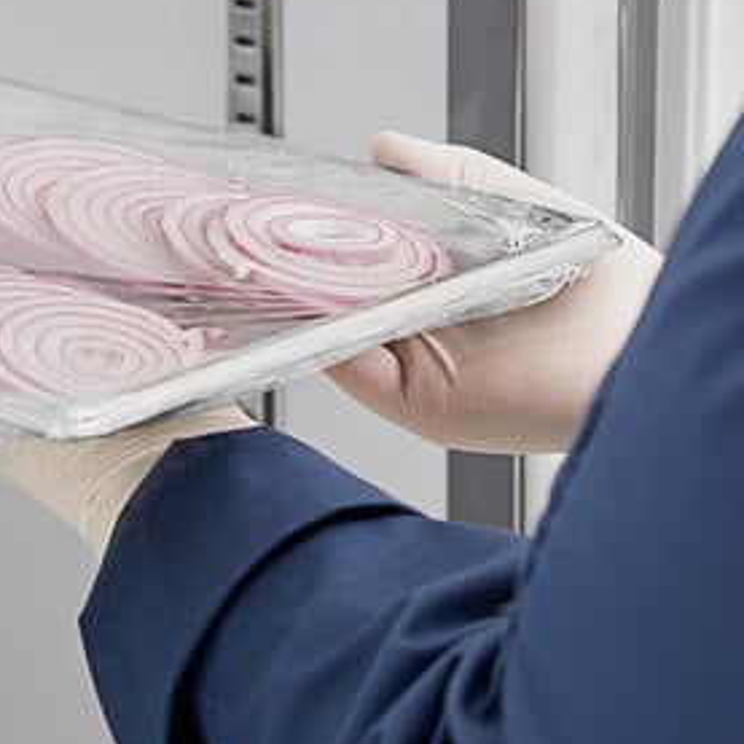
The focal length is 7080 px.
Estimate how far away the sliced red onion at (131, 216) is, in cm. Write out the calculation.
Endpoints: (47, 180), (226, 202)
Physical size ≈ 6.2 cm
Size in pixels = √((226 - 47)² + (202 - 180)²) = 180 px
Depth = focal length · physical size / size in pixels = 7080 · 6.2 / 180 = 243.9 cm
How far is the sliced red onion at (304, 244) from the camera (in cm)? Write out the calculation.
Endpoints: (160, 214), (444, 273)
Physical size ≈ 9.7 cm
Size in pixels = √((444 - 160)² + (273 - 214)²) = 290 px
Depth = focal length · physical size / size in pixels = 7080 · 9.7 / 290 = 236.8 cm
